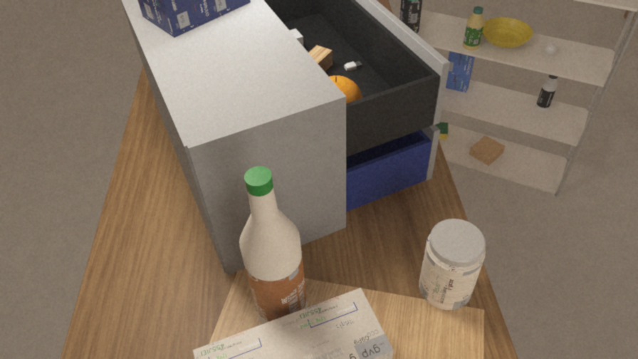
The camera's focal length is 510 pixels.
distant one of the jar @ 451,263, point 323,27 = point 323,27
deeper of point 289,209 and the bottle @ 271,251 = point 289,209
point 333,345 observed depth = 63.7 centimeters
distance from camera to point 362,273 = 81.3 centimeters
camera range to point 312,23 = 106.1 centimeters
